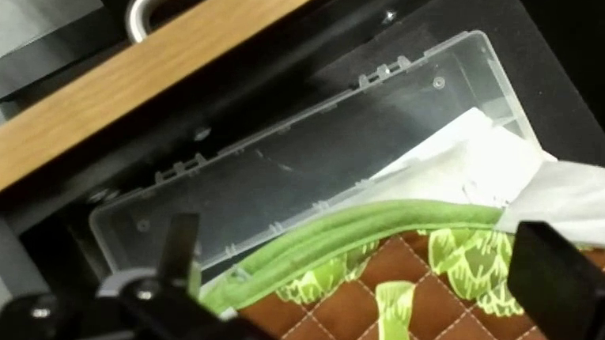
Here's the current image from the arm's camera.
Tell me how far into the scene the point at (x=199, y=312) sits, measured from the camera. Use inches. 4.1 in.
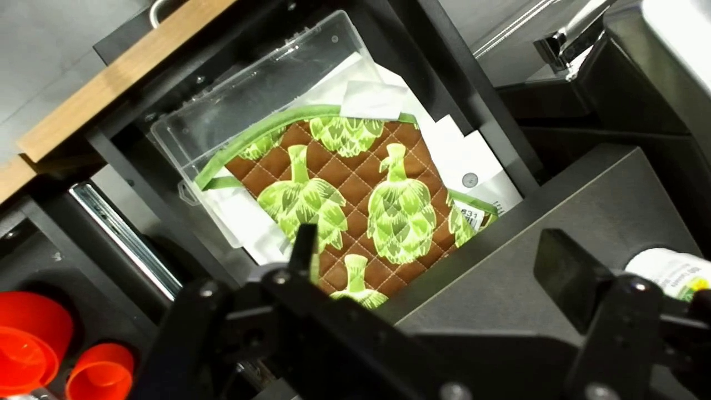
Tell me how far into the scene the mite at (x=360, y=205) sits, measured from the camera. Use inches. 13.0 in.
